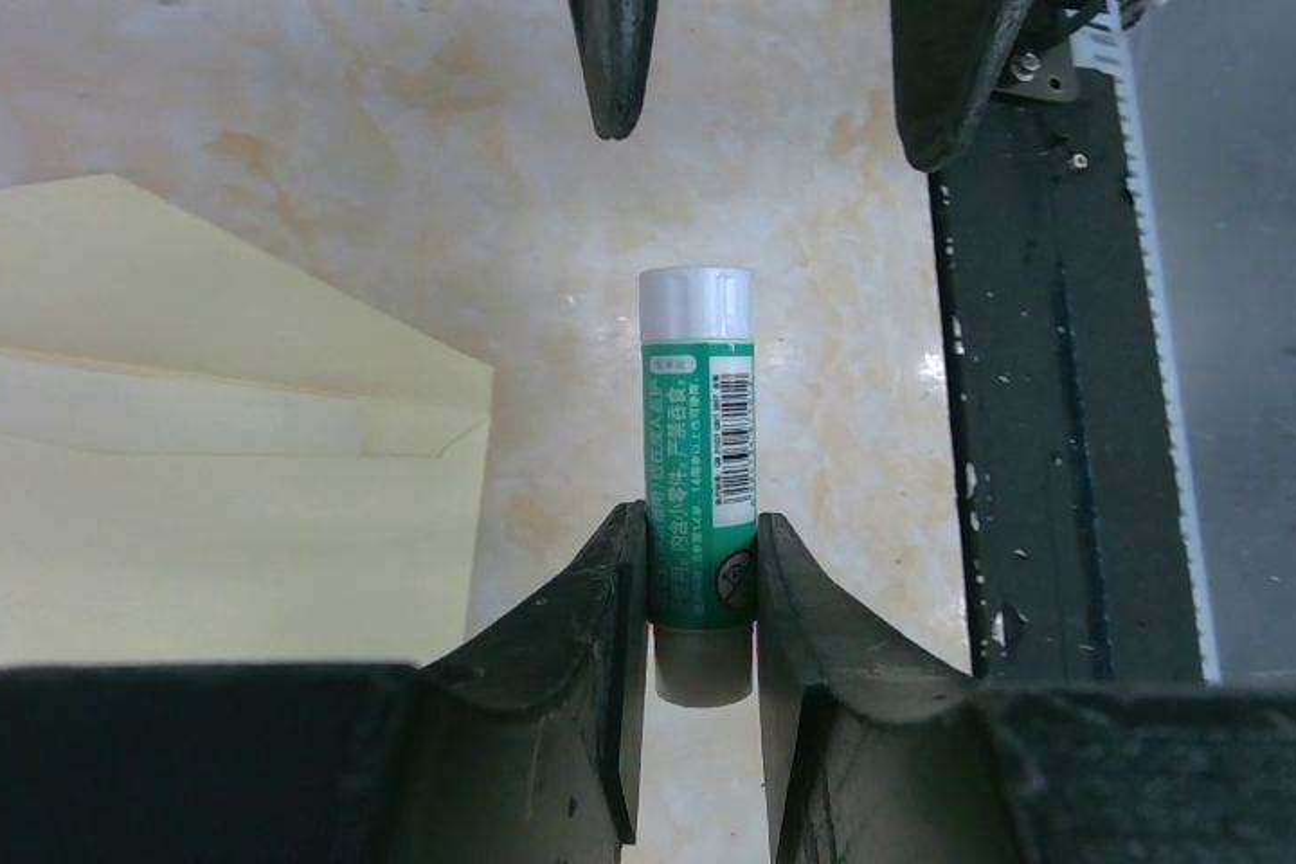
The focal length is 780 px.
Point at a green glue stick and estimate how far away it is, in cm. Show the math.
Location: (695, 297)
Endpoints: (694, 266), (705, 706)
Apparent span = sqrt((705 - 694)^2 + (706 - 266)^2) = 440 px
Physical span: about 7.3 cm
Distance = focal length * physical span / apparent span = 780 * 7.3 / 440 = 12.9 cm
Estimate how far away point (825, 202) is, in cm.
33.7
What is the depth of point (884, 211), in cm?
34.6
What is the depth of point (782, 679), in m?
0.092
